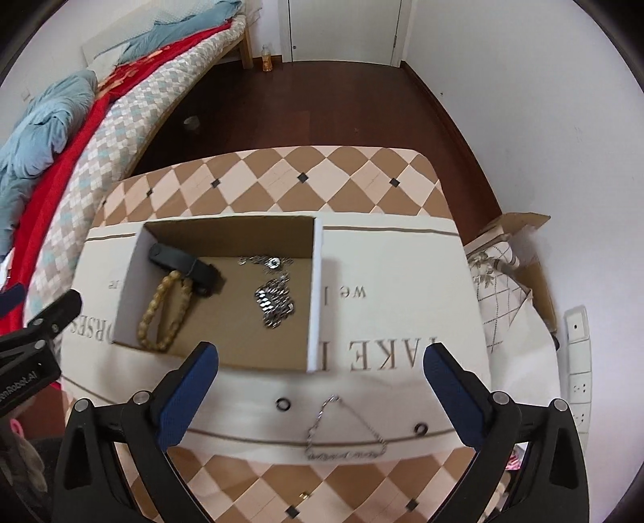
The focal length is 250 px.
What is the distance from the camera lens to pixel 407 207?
0.945 ft

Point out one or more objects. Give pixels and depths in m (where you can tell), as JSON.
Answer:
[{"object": "black clip", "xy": [185, 264], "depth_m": 0.206}, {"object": "bead bracelet", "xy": [165, 310]}, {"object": "checkered table", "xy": [282, 177], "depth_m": 0.303}, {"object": "silver chain", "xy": [276, 300]}, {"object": "white cloth", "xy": [403, 266], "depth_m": 0.257}, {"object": "open cardboard box", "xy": [318, 282], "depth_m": 0.175}]

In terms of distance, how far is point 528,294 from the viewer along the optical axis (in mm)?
529

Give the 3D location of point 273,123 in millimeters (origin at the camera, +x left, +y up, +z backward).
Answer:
(222, 726, -1032)

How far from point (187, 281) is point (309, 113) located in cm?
117.2

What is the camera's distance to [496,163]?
0.729m

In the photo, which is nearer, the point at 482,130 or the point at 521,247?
the point at 521,247

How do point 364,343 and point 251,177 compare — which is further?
point 251,177

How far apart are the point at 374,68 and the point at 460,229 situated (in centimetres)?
151.4

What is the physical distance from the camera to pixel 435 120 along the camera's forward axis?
3.597ft

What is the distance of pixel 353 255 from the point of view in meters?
0.262

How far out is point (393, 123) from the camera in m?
1.052

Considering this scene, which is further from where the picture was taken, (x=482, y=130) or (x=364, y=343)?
(x=482, y=130)

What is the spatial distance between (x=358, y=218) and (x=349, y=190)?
0.044 m

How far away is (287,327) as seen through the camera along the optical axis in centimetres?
23.1

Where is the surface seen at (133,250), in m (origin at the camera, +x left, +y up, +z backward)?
(0.176, 0.022, -0.186)

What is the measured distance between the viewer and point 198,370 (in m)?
0.086

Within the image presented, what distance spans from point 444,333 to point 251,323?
0.644ft
